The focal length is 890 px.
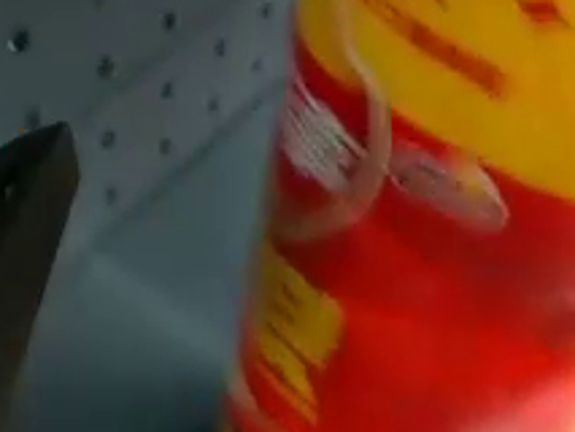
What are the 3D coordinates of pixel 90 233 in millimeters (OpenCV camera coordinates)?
(-57, 5, 264)

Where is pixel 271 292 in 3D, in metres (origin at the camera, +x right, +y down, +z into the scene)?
(-0.002, 0.011, 0.132)

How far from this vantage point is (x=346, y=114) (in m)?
0.100

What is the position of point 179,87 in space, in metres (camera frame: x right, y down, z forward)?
(-0.031, -0.037, 0.262)

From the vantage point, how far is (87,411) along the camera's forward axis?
0.237 meters

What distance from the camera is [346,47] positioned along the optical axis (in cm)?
9.4

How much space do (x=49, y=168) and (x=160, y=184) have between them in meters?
0.166

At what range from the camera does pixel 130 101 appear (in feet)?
0.803

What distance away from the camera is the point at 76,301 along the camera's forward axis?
256mm

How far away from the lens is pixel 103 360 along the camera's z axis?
0.807 feet

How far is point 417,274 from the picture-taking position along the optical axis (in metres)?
0.107

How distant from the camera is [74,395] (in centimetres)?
23.9

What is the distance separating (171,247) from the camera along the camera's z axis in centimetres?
27.2
